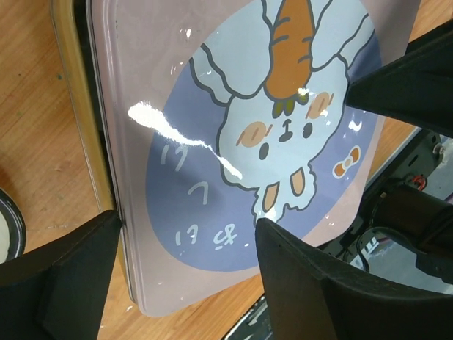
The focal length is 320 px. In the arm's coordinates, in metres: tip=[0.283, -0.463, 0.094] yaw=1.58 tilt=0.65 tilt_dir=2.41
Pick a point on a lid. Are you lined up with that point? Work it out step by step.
Lid: at (240, 146)
Spot straight below the gripper: (179, 211)
Gap right in the picture ≈ 0.032 m
Gap up in the picture ≈ 0.030 m
Picture right, in the arm's axes = (cos(yaw), sin(yaw)) = (cos(1.58), sin(1.58)) = (-0.009, 1.000)
Picture up, in the arm's axes = (-sin(yaw), cos(yaw)) = (-1.000, -0.009)
Move = gap right × picture right + gap up × picture up = 0.032 × (-0.009, 1.000) + 0.030 × (-1.000, -0.009) = (-0.030, 0.032) m
Target = tip + move = (0.283, -0.463) + (-0.030, 0.032) = (0.253, -0.431) m
Distance to move = √((-0.030)² + 0.032²) = 0.044 m
Lined up (within 0.02 m)? 0.044 ≥ 0.02, so no
